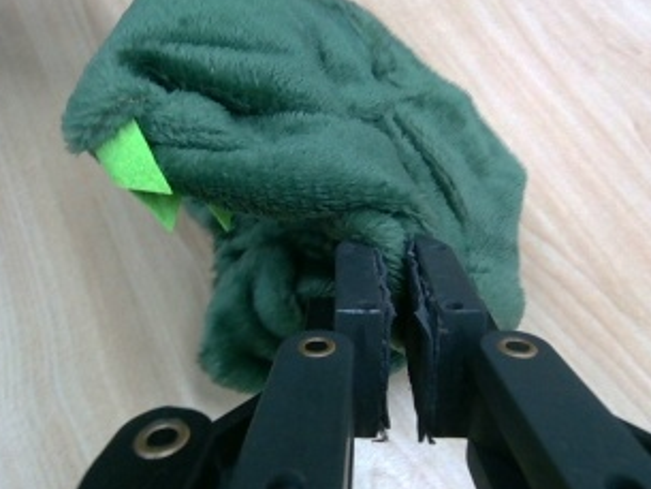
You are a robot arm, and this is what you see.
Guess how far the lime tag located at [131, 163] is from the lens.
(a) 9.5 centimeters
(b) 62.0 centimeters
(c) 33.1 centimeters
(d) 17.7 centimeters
(a)
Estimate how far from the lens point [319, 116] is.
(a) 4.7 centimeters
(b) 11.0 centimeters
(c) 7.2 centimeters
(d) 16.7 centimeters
(b)
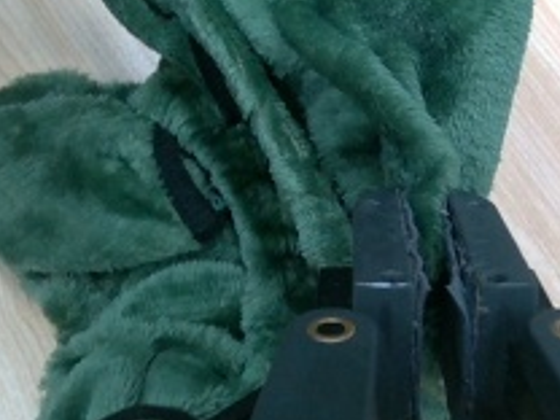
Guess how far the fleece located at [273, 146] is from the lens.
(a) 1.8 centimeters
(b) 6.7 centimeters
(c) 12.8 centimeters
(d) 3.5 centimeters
(c)
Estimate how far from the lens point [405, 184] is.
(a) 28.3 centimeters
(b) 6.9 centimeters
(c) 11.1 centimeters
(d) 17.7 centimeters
(c)
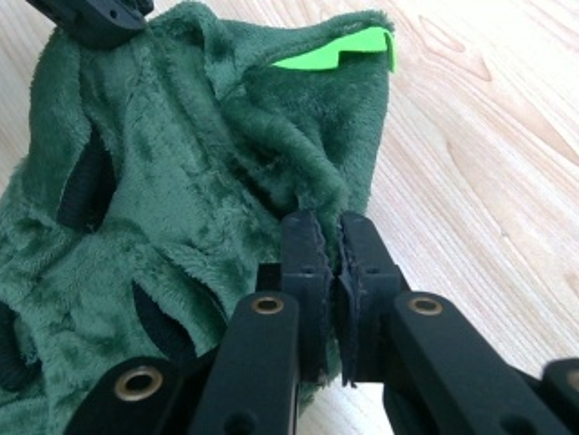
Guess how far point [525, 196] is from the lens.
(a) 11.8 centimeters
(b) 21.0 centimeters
(b)
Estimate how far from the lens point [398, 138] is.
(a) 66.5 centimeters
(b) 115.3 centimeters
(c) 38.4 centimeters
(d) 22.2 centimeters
(d)
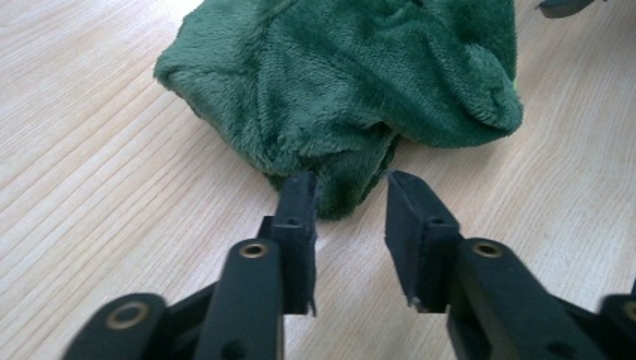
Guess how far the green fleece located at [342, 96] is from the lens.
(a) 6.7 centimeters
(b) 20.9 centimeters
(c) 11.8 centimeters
(c)
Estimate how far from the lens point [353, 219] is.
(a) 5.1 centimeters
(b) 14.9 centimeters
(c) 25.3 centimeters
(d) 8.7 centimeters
(b)
